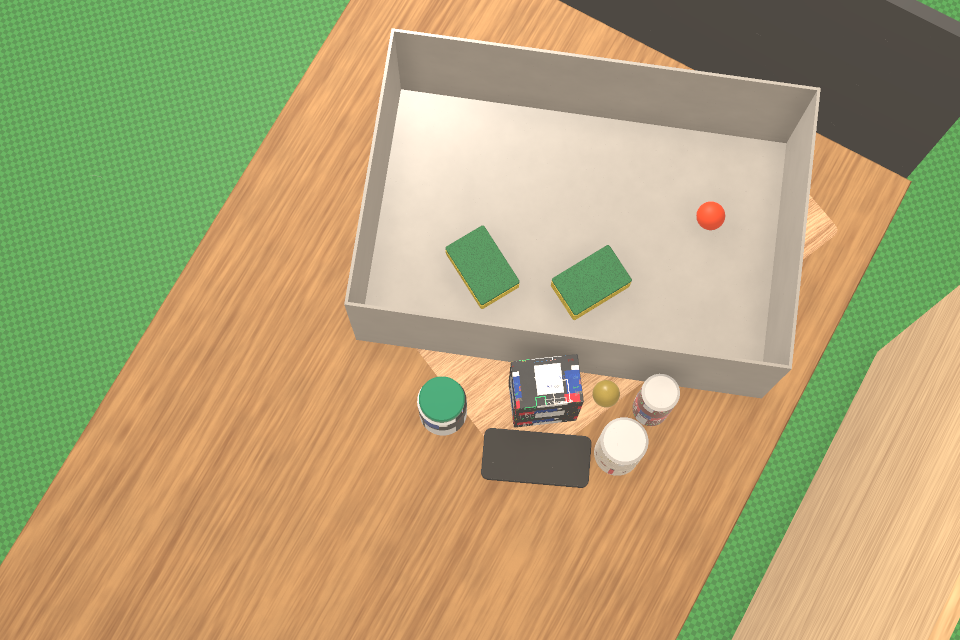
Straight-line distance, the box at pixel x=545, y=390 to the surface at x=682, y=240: 0.4 metres.
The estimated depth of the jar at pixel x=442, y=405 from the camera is 2.2 metres.
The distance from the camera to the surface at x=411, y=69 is 2.3 metres.
